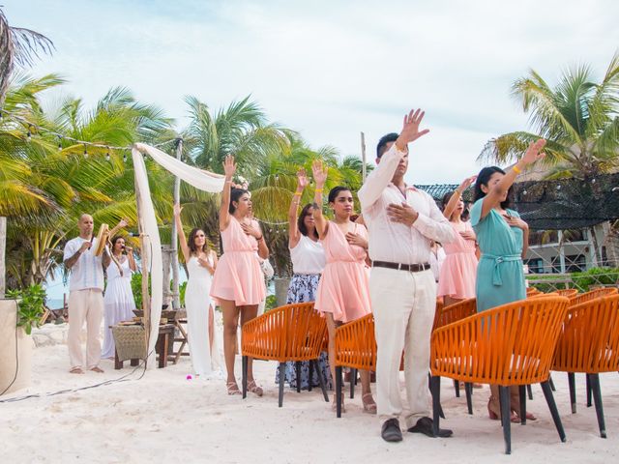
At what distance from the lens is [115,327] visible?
8391mm

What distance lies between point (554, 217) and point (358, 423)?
33.7 ft

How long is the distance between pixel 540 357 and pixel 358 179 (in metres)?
22.7

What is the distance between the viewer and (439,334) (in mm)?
4004

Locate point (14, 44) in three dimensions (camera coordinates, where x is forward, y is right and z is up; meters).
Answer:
(9.13, -4.27, 2.72)

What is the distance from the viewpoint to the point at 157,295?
7703 mm

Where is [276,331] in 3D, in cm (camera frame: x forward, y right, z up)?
(538, -29, -85)

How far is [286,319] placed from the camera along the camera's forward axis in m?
5.36

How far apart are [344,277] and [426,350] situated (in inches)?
50.4

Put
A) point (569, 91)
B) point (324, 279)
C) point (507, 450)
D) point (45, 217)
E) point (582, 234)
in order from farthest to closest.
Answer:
point (582, 234) → point (569, 91) → point (45, 217) → point (324, 279) → point (507, 450)

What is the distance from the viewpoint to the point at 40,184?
45.8 ft

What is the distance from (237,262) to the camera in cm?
610

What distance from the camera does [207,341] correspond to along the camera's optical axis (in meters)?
7.82

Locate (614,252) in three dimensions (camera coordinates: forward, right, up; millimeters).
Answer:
(17938, 8695, -593)

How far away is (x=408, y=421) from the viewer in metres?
4.22

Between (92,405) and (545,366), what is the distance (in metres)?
4.03

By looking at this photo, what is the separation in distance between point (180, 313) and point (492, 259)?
6.06m

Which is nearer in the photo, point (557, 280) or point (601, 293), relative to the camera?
point (601, 293)

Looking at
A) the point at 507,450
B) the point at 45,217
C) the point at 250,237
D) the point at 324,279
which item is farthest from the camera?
the point at 45,217

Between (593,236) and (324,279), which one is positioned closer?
(324,279)

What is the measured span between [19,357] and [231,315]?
8.05ft

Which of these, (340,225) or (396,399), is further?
(340,225)

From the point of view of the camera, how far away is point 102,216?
1517cm
